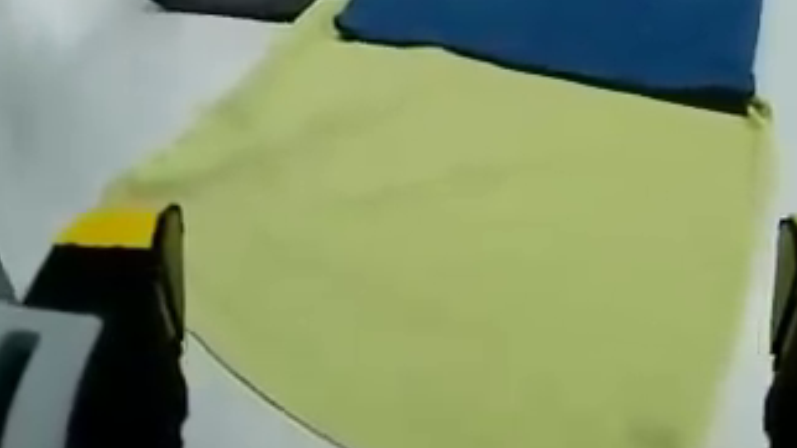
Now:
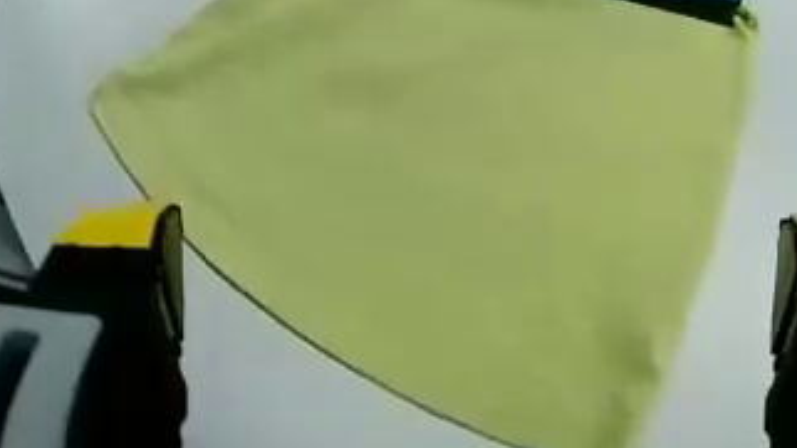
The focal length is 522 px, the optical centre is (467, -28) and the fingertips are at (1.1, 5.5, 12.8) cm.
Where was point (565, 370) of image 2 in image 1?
out of view
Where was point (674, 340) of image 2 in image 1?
[702, 432]
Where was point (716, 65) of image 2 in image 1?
[732, 160]
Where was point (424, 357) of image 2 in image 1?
out of view
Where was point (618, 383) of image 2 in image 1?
out of view
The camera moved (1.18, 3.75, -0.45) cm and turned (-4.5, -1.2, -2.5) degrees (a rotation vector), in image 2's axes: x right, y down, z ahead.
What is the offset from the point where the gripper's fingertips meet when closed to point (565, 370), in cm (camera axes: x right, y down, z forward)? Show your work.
Match in image 1: out of view, so can't triangulate
Depth ≈ 14.5 cm
Right of the camera ≈ 3.5 cm
Down from the camera ≈ 14.2 cm
From the fingertips = (right, down, depth) − fingertips = (3.5, 14.2, 14.5) − (1.1, 5.5, 12.8) = (2.4, 8.7, 1.7) cm
Between the fingers? no
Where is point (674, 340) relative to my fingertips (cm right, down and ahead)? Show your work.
Match in image 1: (702, 432)
Lens distortion: too large to triangulate
Depth ≈ 14.6 cm
Right of the camera ≈ 7.6 cm
Down from the camera ≈ 13.5 cm
From the fingertips = (right, down, depth) − fingertips = (7.6, 13.5, 14.6) − (1.1, 5.5, 12.8) = (6.5, 8.0, 1.8) cm
Between the fingers? no
